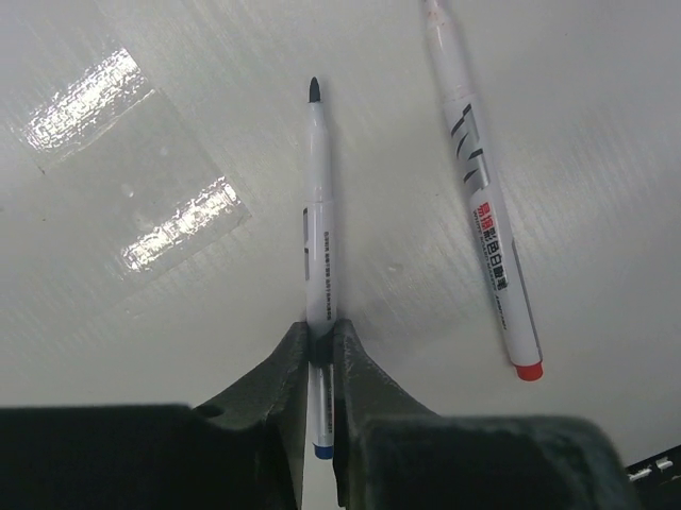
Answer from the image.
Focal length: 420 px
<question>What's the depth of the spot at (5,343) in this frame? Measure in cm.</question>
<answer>15.3 centimeters</answer>
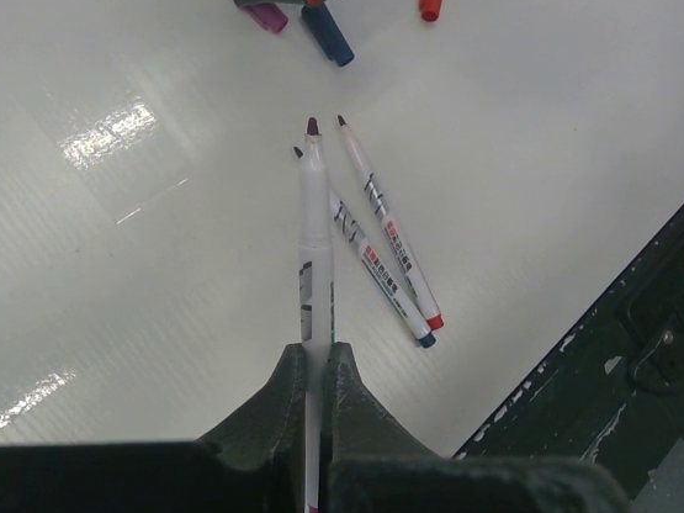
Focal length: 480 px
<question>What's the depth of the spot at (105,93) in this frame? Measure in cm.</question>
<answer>24.1 centimeters</answer>
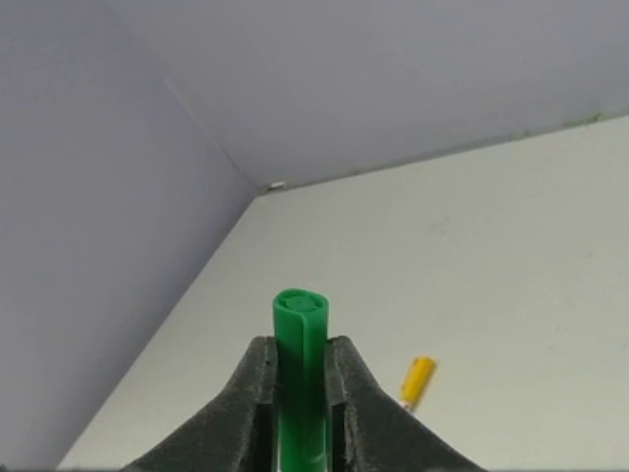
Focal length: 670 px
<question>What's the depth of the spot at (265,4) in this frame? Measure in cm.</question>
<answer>75.9 centimeters</answer>
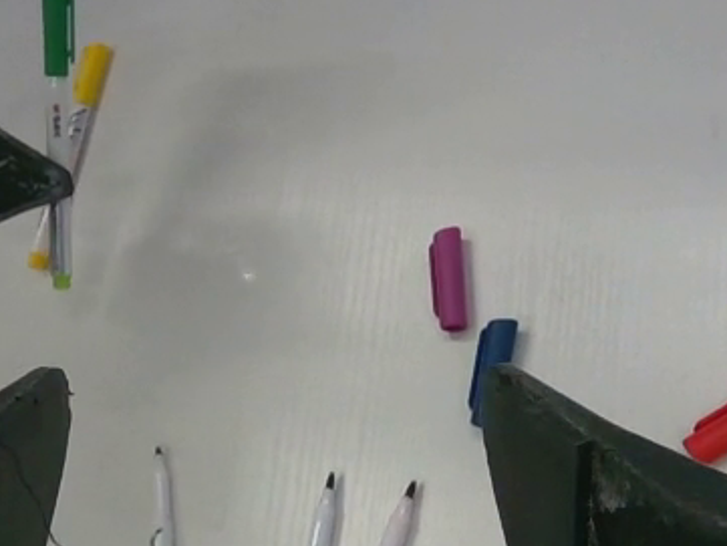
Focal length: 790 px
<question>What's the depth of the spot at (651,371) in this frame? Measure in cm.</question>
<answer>29.0 centimeters</answer>
